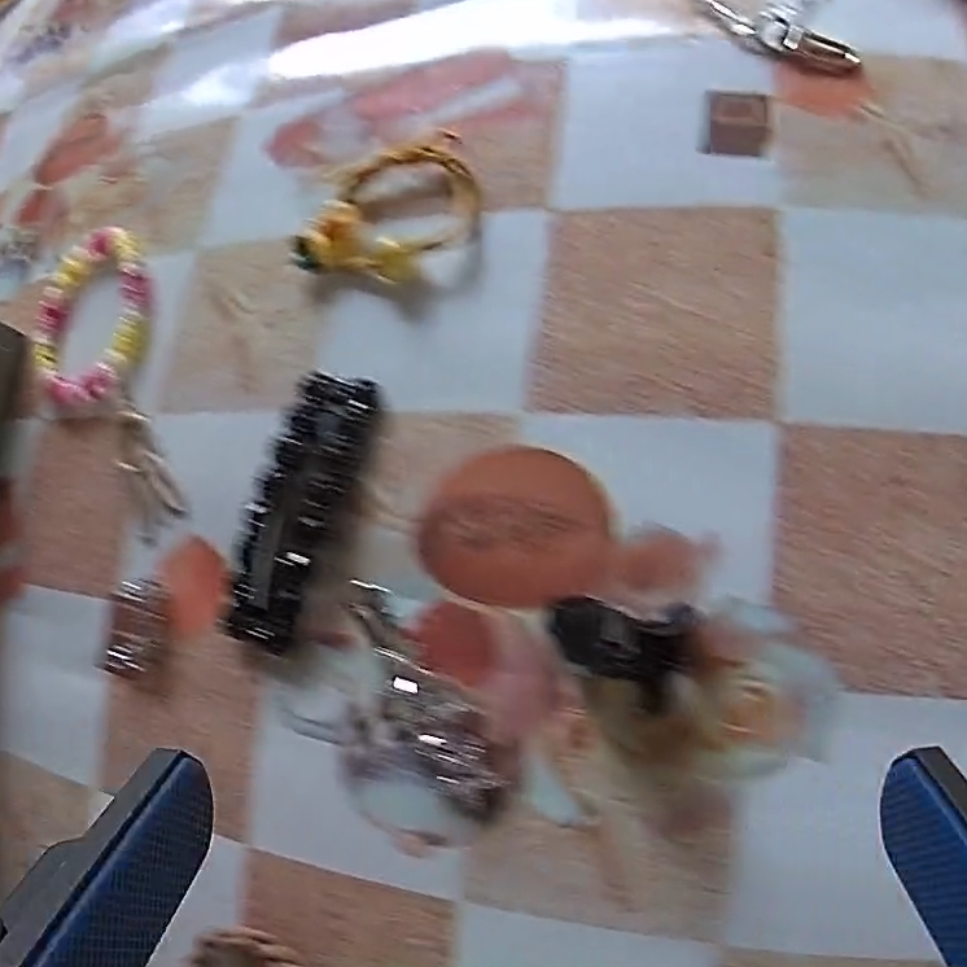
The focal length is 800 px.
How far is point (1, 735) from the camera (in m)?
0.241
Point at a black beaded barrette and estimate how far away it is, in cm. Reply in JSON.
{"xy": [316, 456], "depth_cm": 21.5}
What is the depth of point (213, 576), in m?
0.226
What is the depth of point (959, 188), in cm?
18.7
